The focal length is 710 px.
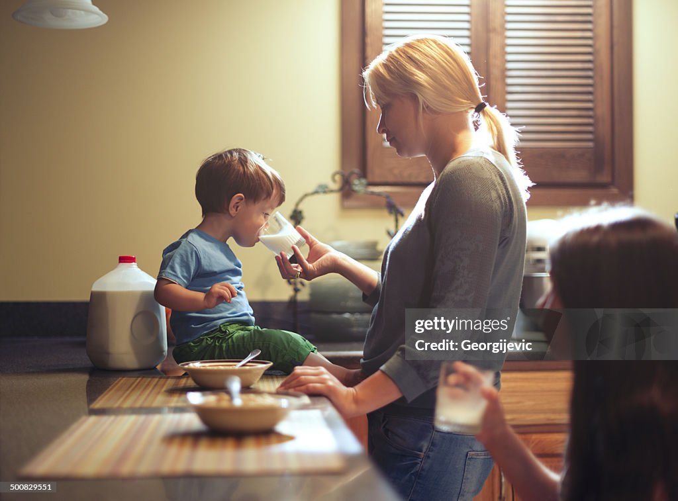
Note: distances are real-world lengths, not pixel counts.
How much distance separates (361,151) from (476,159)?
1304mm

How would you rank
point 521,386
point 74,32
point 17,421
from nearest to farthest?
point 17,421 → point 521,386 → point 74,32

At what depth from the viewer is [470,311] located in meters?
1.04

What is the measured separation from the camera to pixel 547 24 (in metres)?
2.43

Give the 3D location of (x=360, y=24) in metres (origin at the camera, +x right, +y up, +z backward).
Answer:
(0.07, 0.76, -2.36)

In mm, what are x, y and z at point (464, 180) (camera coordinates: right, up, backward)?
(191, 107, -1077)

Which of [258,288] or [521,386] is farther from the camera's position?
[258,288]

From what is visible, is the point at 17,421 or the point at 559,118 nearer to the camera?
the point at 17,421

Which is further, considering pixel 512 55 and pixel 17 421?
pixel 512 55

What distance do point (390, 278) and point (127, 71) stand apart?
1523mm

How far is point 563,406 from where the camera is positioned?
1.87 m

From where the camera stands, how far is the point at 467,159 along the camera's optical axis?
111 centimetres

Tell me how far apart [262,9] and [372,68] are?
1240mm

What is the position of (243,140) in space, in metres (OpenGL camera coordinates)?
(-0.32, 0.37, -2.36)

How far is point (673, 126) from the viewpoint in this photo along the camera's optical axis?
247 centimetres

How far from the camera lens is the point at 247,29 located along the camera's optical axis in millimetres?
2350

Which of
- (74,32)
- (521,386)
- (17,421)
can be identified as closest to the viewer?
(17,421)

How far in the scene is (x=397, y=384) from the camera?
41.2 inches

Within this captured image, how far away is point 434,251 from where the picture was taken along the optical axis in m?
1.13

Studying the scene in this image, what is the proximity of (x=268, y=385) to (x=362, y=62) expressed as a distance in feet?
4.89

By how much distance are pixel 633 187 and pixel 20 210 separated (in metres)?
2.06

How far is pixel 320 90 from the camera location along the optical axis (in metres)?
2.38

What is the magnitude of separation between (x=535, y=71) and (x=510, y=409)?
1.19 meters
